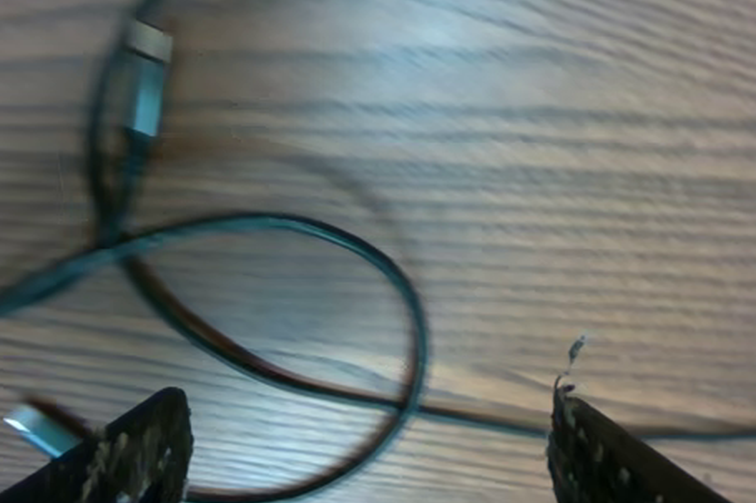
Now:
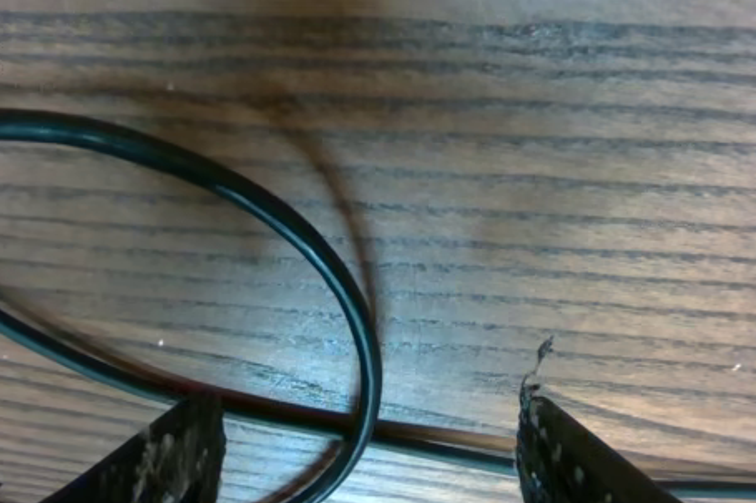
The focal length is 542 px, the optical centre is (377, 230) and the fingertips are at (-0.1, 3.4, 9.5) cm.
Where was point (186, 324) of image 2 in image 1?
[306, 338]
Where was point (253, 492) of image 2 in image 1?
[329, 458]
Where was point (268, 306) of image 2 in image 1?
[359, 324]
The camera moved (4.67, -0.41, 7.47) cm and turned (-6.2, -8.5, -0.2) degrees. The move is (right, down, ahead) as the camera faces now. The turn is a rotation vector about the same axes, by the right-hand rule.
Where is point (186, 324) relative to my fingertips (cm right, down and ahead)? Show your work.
In image 1: (306, 338)
Lens distortion: small
Without the rotation = (306, 338) rotated by (6.2, 8.5, 0.2) degrees = (387, 277)
Parallax in x = 387 − 186 = 201 px
Pixels from centre = 387 − 377 = 10 px
Depth = (focal length × move right − pixels from centre × move ahead) ÷ parallax = (542 × 4.67 − 10 × 7.47) ÷ 201 = (2531.14 − 74.7) ÷ 201 = 2456.44 ÷ 201 = 12.2 cm
Right of the camera = (x − centre x) × depth ÷ focal length = (186 − 377) × 12.2 ÷ 542 = -4.3 cm
Down from the camera = (y − centre y) × depth ÷ focal length = (324 − 230) × 12.2 ÷ 542 = 2.1 cm
Offset = (right, down, depth) − fingertips = (-4.3, 2.1, 12.2) − (-0.1, 3.4, 9.5) = (-4.2, -1.3, 2.7) cm
Between the fingers? no
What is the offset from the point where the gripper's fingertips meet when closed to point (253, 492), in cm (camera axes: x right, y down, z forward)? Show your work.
In image 1: (329, 458)
Lens distortion: small
Without the rotation = (329, 458) rotated by (6.2, 8.5, 0.2) degrees = (409, 391)
Parallax in x = 409 − 253 = 156 px
Pixels from centre = 409 − 377 = 32 px
Depth = (focal length × move right − pixels from centre × move ahead) ÷ parallax = (542 × 4.67 − 32 × 7.47) ÷ 156 = (2531.14 − 239.04) ÷ 156 = 2292.1 ÷ 156 = 14.7 cm
Right of the camera = (x − centre x) × depth ÷ focal length = (253 − 377) × 14.7 ÷ 542 = -3.4 cm
Down from the camera = (y − centre y) × depth ÷ focal length = (492 − 230) × 14.7 ÷ 542 = 7.1 cm
Offset = (right, down, depth) − fingertips = (-3.4, 7.1, 14.7) − (-0.1, 3.4, 9.5) = (-3.3, 3.7, 5.2) cm
Between the fingers? no
